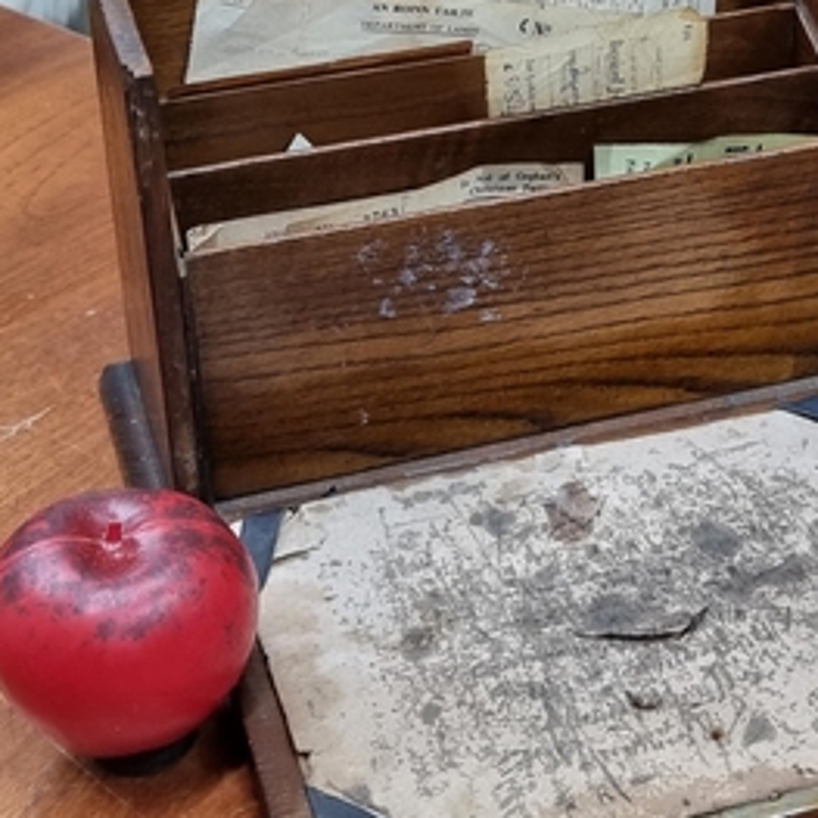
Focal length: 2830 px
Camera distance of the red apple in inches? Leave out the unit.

37.0

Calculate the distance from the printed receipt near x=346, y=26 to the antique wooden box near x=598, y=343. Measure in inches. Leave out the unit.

6.6

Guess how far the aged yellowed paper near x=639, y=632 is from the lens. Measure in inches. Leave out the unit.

40.3

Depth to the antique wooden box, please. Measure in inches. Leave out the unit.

44.5

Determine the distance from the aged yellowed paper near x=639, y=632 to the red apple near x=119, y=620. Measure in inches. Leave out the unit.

7.7

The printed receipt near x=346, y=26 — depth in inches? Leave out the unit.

45.8

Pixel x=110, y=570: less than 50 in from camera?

yes

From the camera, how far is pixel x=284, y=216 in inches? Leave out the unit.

43.0

